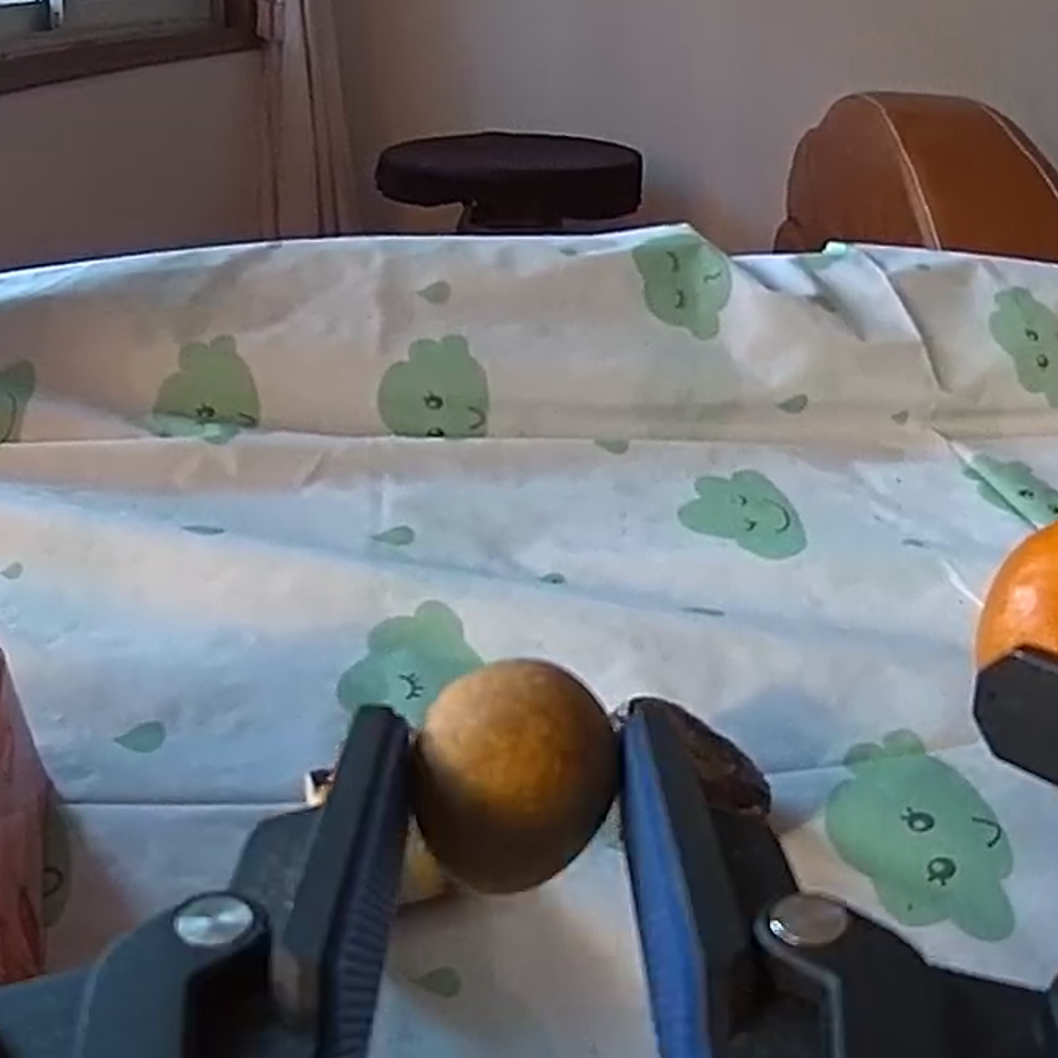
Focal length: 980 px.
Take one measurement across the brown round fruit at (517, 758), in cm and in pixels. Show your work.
Physical size ≈ 2.9 cm
Endpoints: (508, 893), (524, 659)
Size in pixels = √((524 − 508)² + (893 − 659)²) = 235 px
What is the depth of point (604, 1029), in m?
0.165
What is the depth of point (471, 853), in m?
0.109
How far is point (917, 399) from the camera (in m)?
0.404
